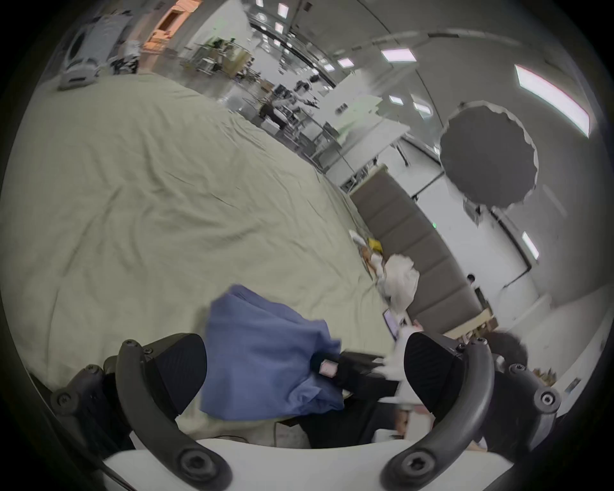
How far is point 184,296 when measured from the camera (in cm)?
18.8

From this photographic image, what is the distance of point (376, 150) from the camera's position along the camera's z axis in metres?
2.590

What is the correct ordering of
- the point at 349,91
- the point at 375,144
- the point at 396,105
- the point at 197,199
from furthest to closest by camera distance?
the point at 396,105
the point at 349,91
the point at 375,144
the point at 197,199

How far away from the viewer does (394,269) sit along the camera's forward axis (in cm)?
71.7

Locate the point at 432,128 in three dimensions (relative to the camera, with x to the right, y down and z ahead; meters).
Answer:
(5.479, -5.121, 5.565)

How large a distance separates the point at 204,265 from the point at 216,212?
11.9cm

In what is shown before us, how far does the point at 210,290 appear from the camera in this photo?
0.726ft

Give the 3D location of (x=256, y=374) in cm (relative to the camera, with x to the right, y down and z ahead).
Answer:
(-5.8, 14.8, 16.9)

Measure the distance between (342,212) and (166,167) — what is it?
2.631 ft

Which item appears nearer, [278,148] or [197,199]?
[197,199]

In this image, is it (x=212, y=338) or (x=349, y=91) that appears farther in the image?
(x=349, y=91)

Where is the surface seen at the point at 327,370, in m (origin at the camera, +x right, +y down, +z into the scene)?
(0.028, 0.173, 0.213)

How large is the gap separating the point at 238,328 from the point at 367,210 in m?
1.166

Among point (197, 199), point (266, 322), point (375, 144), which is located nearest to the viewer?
point (266, 322)

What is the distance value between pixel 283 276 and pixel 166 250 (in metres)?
0.217

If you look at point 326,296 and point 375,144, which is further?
point 375,144

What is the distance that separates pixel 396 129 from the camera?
2405mm

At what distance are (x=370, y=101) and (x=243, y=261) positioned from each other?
4.724 m

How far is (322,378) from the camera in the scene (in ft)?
0.711

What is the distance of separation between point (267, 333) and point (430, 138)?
926.0cm

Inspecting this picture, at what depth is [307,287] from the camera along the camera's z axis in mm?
386

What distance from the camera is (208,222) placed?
0.929 feet

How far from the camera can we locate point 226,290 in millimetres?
241
